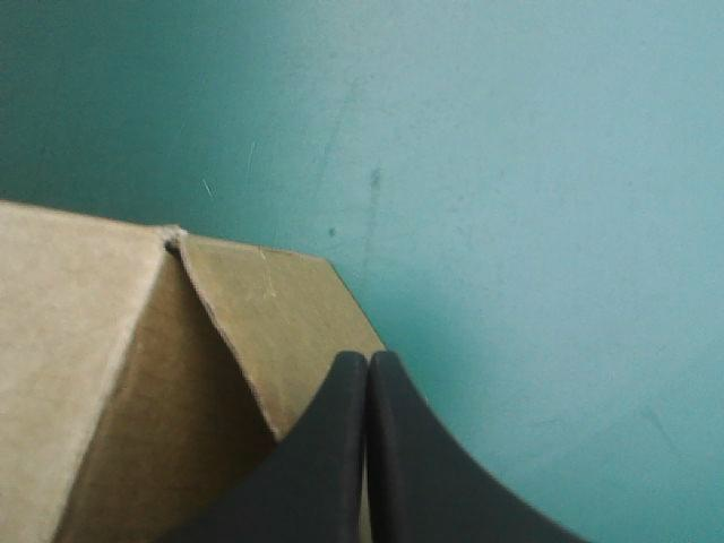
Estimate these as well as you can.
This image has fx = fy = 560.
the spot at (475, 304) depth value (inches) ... 11
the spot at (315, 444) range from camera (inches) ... 3
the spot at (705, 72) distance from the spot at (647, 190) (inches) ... 3
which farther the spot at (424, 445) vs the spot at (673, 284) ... spot at (673, 284)
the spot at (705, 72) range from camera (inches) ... 12
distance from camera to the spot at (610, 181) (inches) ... 12
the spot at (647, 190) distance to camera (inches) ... 11
